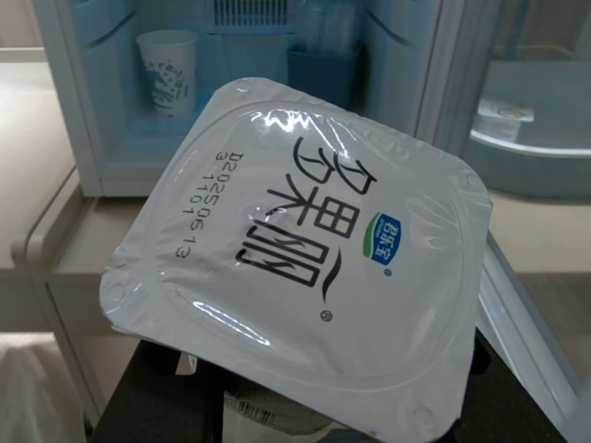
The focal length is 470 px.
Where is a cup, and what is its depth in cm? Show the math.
Pixel: (165, 45)
Edges: (167, 30), (167, 114)
Span in the image = 114 - 30 = 84 px
True span ≈ 10.0 cm
Depth = focal length * true span / span in the image = 470 * 10.0 / 84 = 56.0 cm
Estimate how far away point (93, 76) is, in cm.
45.9
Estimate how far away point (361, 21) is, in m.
0.537
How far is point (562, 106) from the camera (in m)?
0.759
